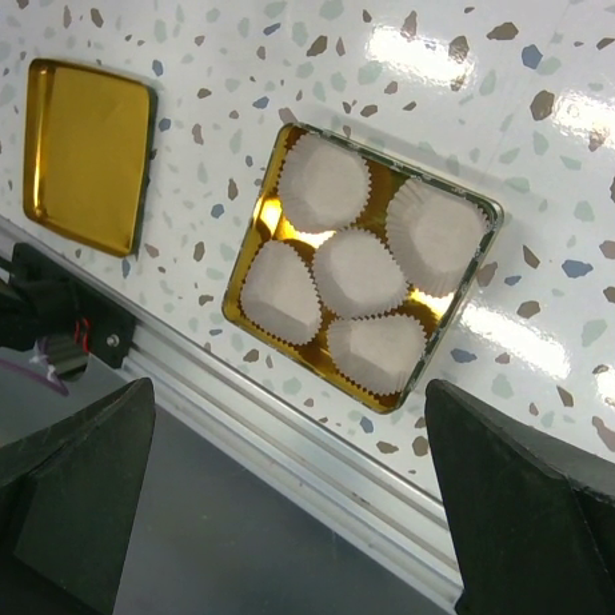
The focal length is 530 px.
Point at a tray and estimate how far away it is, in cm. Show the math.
Location: (91, 116)
Edge pixels: (73, 239), (94, 69)
Span in pixels = √((94 − 73)² + (239 − 69)²) = 171 px
Real span ≈ 17.8 cm
Distance = focal length × real span / span in pixels = 530 × 17.8 / 171 = 55.2 cm
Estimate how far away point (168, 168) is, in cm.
50.9
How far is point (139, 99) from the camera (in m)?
0.502
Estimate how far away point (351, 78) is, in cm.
40.8
